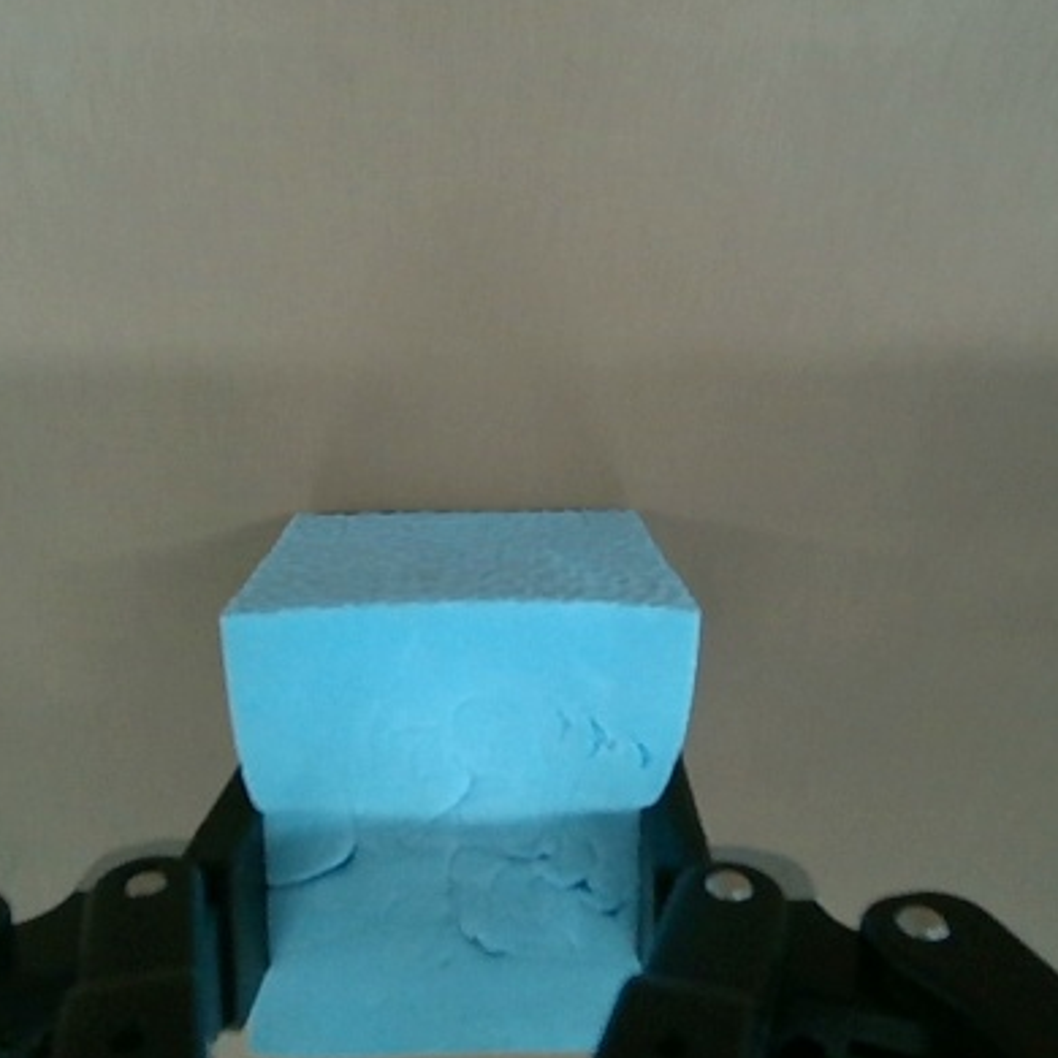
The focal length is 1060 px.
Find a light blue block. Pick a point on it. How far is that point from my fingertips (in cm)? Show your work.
Where the fingertips would meet: at (463, 832), depth ≈ 16.4 cm
Light blue block: at (462, 687), depth ≈ 12.6 cm
Forward = object depth - fingertip depth = 12.6 - 16.4 = -3.8 cm
Right of the fingertips ≈ 0.2 cm
Down from the fingertips ≈ -3.2 cm
Straight-line distance = √(forward² + right² + down²) = √((-3.8)² + 0.2² + (-3.2)²) = 5.0 cm
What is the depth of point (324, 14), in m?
0.17
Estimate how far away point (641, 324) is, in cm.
17.7
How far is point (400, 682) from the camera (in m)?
0.12
